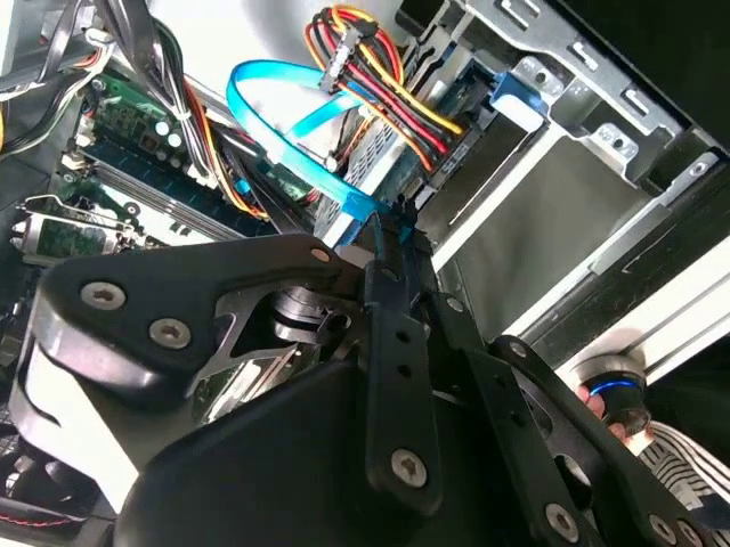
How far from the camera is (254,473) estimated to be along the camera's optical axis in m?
0.06

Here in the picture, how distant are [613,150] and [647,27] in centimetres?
4.3

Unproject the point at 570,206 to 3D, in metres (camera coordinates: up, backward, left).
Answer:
(0.031, -0.216, -0.100)

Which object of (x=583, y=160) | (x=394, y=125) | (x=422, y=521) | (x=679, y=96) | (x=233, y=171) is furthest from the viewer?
(x=233, y=171)

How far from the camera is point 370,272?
114mm

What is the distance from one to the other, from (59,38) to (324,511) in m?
0.23

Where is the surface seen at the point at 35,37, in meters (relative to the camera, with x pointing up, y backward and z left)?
(0.104, -0.198, 0.144)

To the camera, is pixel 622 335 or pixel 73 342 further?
pixel 622 335

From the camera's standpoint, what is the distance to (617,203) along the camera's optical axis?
0.18m

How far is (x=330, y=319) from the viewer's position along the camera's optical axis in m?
0.11

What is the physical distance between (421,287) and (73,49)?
22.9 centimetres

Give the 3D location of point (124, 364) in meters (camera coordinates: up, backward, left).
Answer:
(-0.013, -0.065, 0.034)

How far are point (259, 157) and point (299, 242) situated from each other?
0.16 meters

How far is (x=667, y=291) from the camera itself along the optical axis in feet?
1.25

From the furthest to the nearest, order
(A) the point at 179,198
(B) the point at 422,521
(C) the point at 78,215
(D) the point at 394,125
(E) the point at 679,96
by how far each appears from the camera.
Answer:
(C) the point at 78,215 → (A) the point at 179,198 → (D) the point at 394,125 → (E) the point at 679,96 → (B) the point at 422,521

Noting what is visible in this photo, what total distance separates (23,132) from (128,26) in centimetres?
17.9

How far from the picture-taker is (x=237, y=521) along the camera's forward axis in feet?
0.18

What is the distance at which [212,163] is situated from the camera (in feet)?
0.80

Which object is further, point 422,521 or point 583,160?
point 583,160

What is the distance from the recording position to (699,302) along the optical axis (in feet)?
1.27

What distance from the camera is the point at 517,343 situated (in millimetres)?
122

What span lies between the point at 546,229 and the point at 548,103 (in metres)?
0.10
